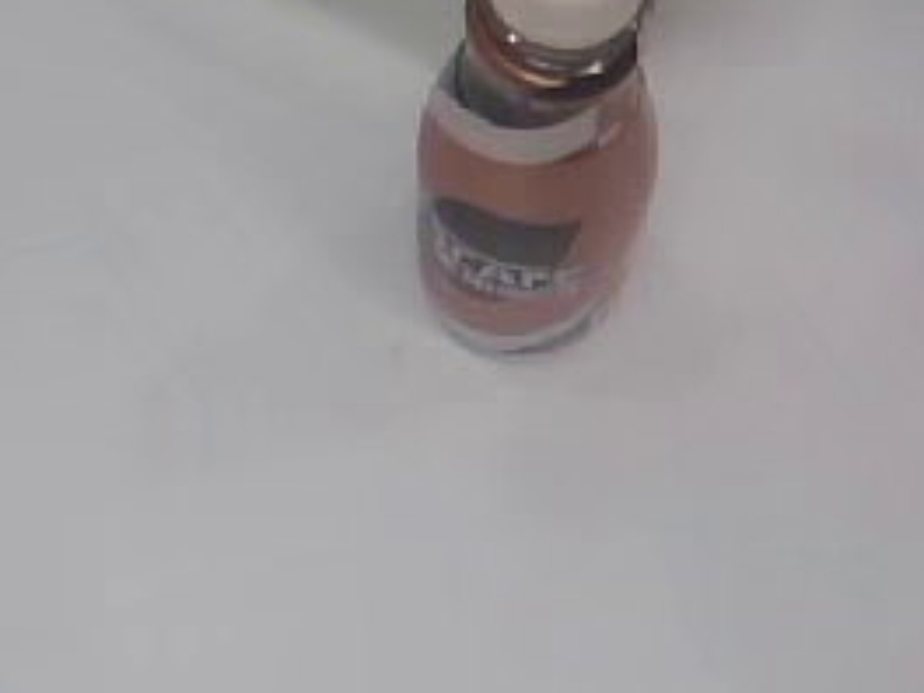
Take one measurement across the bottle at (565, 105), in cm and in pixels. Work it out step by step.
Real size ≈ 4.9 cm
Endpoints: (428, 105), (649, 105)
Size in the image = 649 − 428 = 221 px
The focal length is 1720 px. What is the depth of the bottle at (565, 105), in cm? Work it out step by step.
Depth = focal length × real size / size in the image = 1720 × 4.9 / 221 = 38.1 cm
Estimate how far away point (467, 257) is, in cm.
41.1
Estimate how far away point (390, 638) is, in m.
0.452
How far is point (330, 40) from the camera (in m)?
0.489
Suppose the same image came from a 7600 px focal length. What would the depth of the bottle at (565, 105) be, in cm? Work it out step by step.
Depth = focal length × real size / size in the image = 7600 × 4.9 / 221 = 168.5 cm
